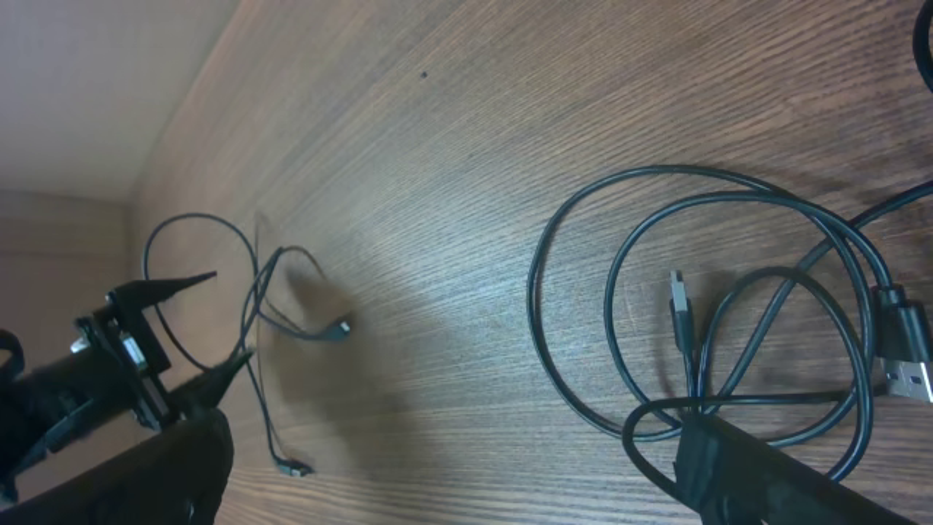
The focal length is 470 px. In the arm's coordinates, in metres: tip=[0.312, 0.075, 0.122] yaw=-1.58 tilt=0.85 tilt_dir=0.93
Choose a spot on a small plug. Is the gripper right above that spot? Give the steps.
Small plug: at (906, 341)
Where the gripper would land: (680, 357)
Error right in the picture ≈ 0.067 m
Error up in the picture ≈ 0.014 m
Picture right, in the arm's axes = (cos(yaw), sin(yaw)) = (cos(-1.58), sin(-1.58)) = (-0.009, -1.000)
Picture up, in the arm's axes = (-sin(yaw), cos(yaw)) = (1.000, -0.009)
Move = error right * picture right + error up * picture up = 0.067 * (-0.009, -1.000) + 0.014 * (1.000, -0.009) = (0.013, -0.067) m
New position = tip + move = (0.312, 0.075) + (0.013, -0.067) = (0.325, 0.008) m
Length of the move = sqrt(0.013^2 + (-0.067)^2) = 0.068 m
Lined up (within 0.02 m)? 0.068 >= 0.02, so no
